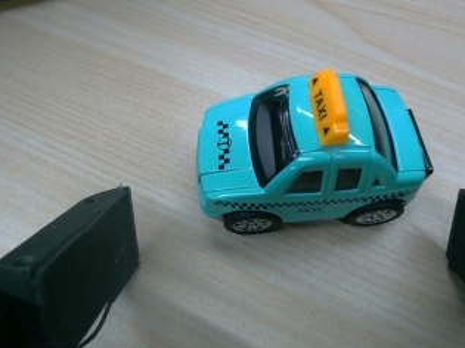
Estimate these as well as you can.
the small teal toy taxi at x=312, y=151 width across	3.9 centimetres.
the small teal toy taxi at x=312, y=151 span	6.3 centimetres.
